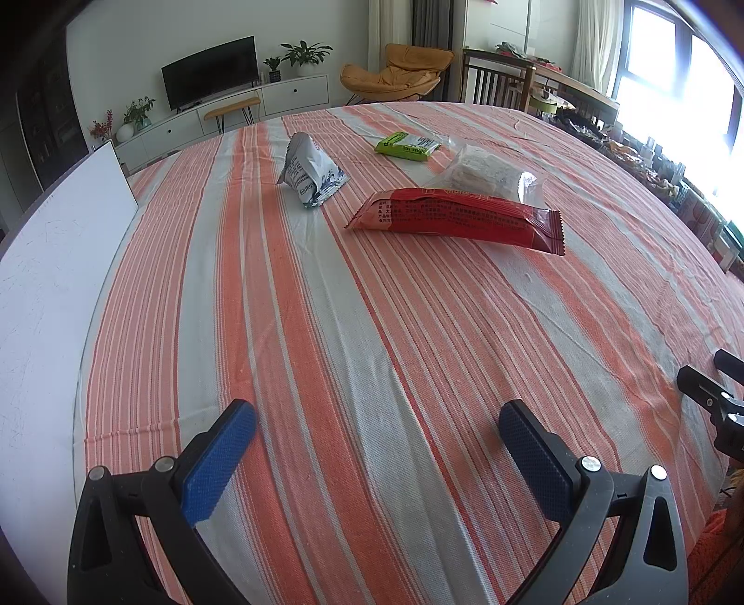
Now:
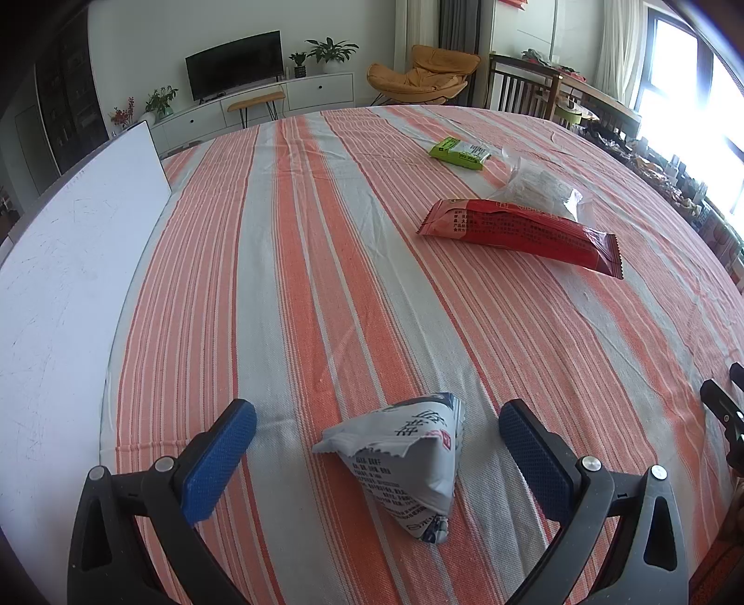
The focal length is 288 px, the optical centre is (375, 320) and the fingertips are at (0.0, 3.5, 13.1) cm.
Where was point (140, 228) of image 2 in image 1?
[107, 243]
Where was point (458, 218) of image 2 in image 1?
[382, 209]
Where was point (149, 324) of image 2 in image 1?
[112, 329]
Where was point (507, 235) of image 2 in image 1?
[434, 220]
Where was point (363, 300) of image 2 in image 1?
[286, 295]
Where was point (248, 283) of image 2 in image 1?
[191, 286]
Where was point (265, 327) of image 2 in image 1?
[201, 325]
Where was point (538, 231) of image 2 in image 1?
[465, 213]
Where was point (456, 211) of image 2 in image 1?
[381, 202]
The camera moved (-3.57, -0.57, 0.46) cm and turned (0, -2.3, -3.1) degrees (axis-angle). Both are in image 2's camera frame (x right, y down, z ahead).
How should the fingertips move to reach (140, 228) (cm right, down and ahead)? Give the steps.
In image 1: (107, 243)
Lens distortion: too large to triangulate
Depth ≈ 18.2 cm
Right of the camera ≈ -21.0 cm
Down from the camera ≈ -8.2 cm
From the fingertips = (right, down, depth) - fingertips = (-21.0, -8.2, 18.2) - (0.0, 3.5, 13.1) = (-21.0, -11.7, 5.1) cm
Would closing now pinch that exact spot? no
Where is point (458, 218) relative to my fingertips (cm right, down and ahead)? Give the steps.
In image 1: (382, 209)
Lens distortion: too large to triangulate
Depth ≈ 16.3 cm
Right of the camera ≈ 5.1 cm
Down from the camera ≈ -6.2 cm
From the fingertips = (right, down, depth) - fingertips = (5.1, -6.2, 16.3) - (0.0, 3.5, 13.1) = (5.1, -9.7, 3.2) cm
Would closing now pinch that exact spot? no
